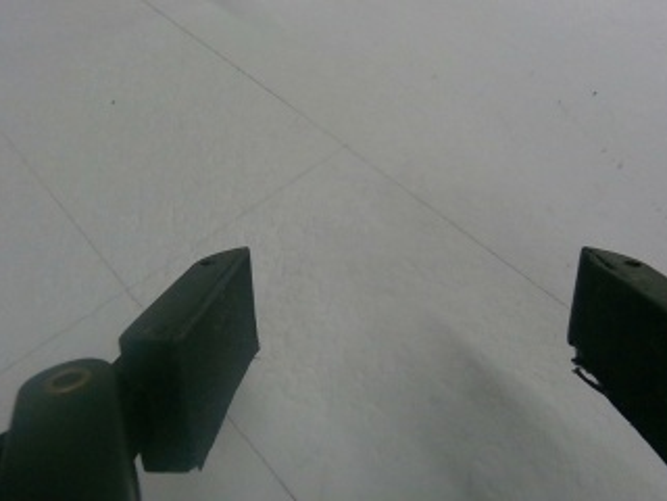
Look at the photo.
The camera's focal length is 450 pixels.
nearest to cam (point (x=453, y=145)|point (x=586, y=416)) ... point (x=586, y=416)
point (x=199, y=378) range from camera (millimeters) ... 73
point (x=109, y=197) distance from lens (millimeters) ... 169
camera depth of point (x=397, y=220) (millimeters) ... 158
